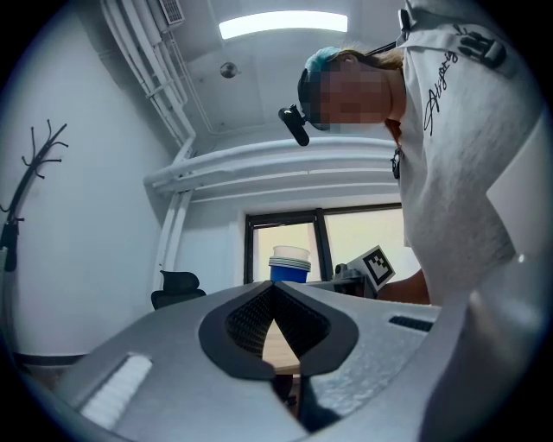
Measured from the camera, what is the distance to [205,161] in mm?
1074

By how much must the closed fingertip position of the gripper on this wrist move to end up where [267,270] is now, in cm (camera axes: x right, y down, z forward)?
(-9.6, 59.1, 135.6)

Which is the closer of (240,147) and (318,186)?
(240,147)

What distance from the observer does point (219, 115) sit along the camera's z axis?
1.74m

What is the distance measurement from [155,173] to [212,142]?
1156 mm

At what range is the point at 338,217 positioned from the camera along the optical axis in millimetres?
1628

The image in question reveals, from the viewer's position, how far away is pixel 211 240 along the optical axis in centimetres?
134.1

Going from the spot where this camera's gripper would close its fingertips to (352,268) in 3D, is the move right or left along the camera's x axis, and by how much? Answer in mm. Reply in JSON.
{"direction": "right", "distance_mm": 140}

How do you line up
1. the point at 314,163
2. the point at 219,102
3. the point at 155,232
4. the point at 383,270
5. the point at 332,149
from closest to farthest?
the point at 383,270
the point at 332,149
the point at 314,163
the point at 155,232
the point at 219,102

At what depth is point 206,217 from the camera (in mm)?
1474

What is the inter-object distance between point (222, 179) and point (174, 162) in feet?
1.98

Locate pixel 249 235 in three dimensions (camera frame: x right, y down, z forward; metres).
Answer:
(-0.319, 0.240, 1.596)

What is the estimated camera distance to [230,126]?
193.4 cm

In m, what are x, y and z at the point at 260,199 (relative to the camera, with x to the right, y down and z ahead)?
(-0.165, -0.185, 1.474)

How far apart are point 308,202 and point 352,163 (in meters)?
0.62

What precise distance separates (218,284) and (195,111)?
242.9 cm

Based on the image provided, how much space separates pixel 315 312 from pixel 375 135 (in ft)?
8.69

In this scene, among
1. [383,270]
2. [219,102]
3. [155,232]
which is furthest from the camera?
[219,102]

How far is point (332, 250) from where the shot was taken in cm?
146.4

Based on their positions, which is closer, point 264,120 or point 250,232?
point 250,232

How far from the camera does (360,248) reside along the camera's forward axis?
1.42 metres

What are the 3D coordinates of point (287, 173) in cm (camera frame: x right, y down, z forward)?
(13.5, -46.3, 138.9)

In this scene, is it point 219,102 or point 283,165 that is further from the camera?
point 219,102

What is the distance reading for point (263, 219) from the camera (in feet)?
5.49

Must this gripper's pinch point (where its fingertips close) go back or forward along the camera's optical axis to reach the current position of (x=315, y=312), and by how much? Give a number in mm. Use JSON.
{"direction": "back", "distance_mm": 50}

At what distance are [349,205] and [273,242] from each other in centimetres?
108.5

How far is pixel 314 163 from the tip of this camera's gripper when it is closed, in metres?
1.26
